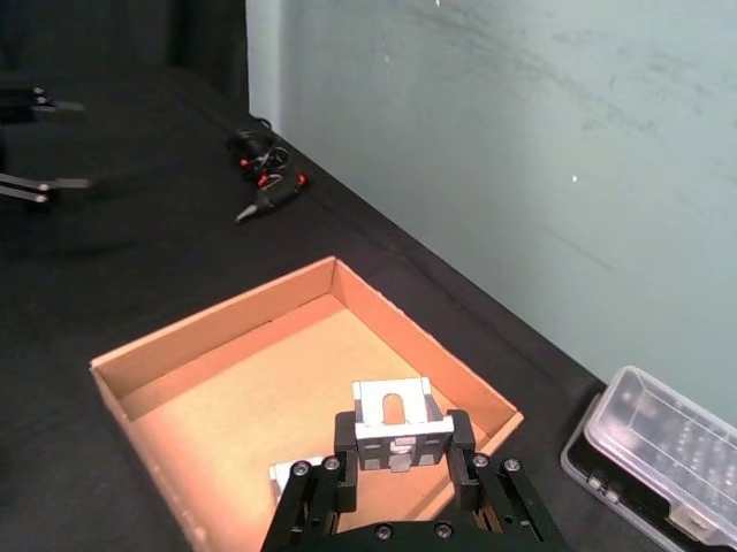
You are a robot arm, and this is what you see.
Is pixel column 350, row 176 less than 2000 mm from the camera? yep
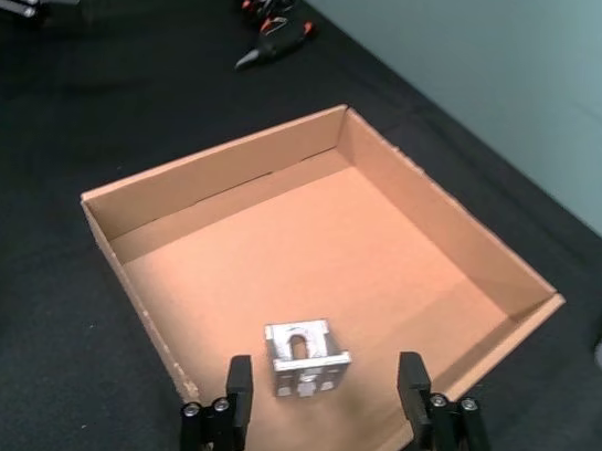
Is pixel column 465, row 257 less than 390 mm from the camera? yep
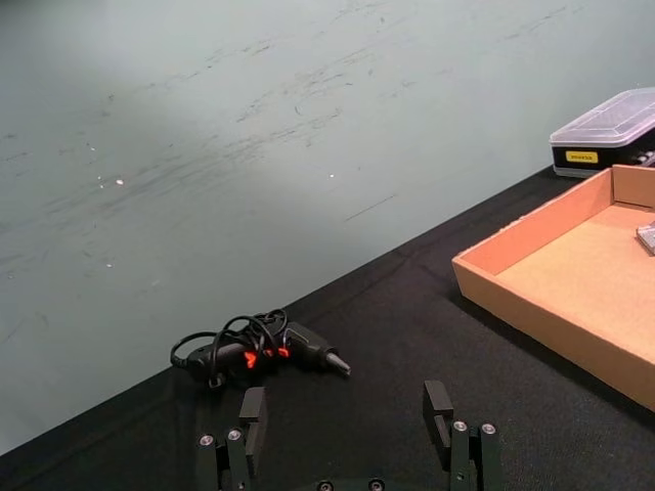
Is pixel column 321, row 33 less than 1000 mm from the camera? yep
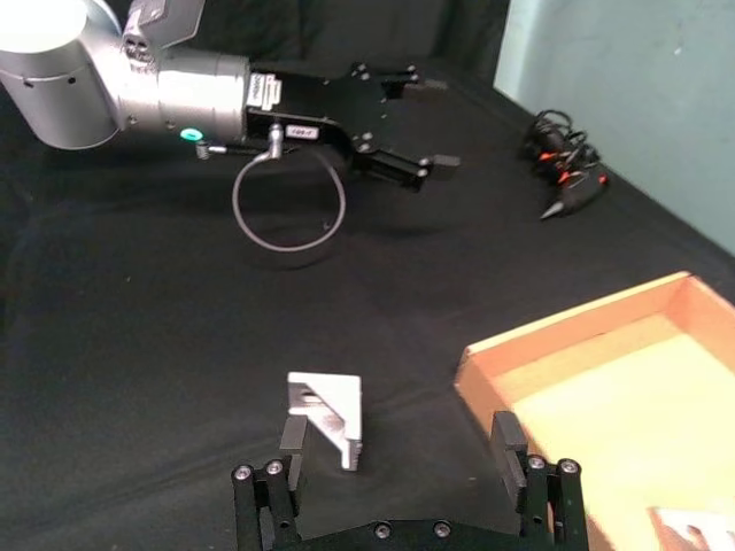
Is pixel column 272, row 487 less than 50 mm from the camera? nope
